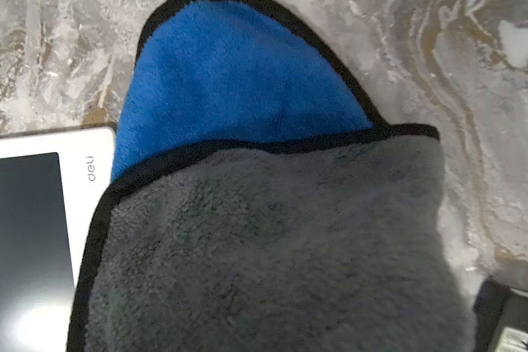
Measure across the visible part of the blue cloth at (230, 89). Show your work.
Real size ≈ 6.0 cm
Endpoints: (212, 0), (240, 139)
Apparent size = sqrt((240 - 212)^2 + (139 - 0)^2) = 142 px
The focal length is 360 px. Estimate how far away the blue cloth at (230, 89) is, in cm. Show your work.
Distance from the camera = focal length * real size / apparent size = 360 * 6.0 / 142 = 15.2 cm
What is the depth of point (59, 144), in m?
0.17
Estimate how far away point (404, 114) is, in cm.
16.2
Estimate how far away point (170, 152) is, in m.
0.13
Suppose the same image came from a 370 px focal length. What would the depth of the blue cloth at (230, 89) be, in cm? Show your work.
Distance from the camera = focal length * real size / apparent size = 370 * 6.0 / 142 = 15.6 cm
